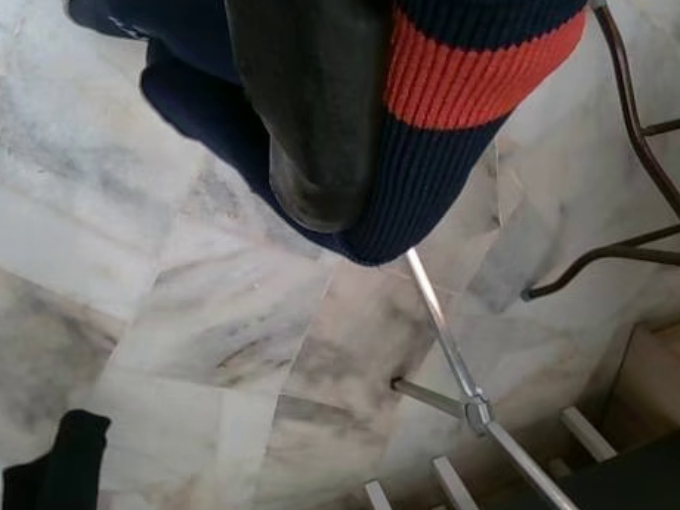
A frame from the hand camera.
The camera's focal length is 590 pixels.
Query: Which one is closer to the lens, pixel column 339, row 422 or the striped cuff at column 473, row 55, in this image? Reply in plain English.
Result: It's the striped cuff at column 473, row 55.
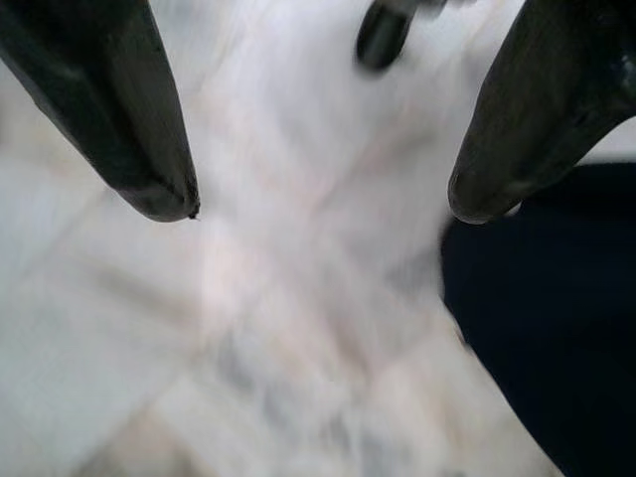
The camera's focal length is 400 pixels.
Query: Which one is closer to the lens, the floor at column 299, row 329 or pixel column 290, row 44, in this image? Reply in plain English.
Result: It's pixel column 290, row 44.
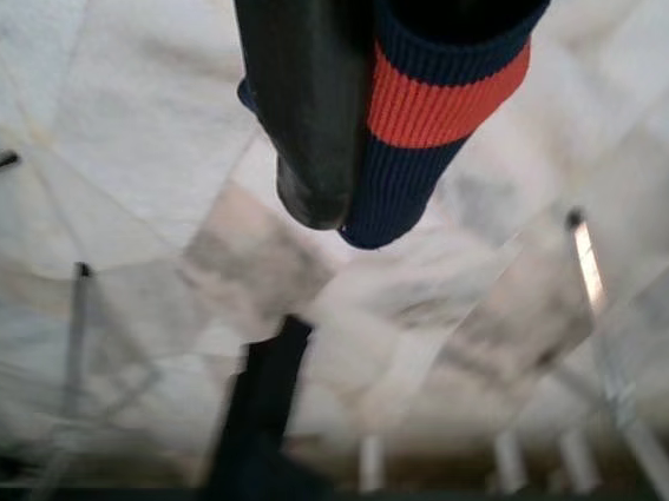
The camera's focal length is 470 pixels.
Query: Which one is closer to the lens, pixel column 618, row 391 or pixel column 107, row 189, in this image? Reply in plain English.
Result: It's pixel column 618, row 391.
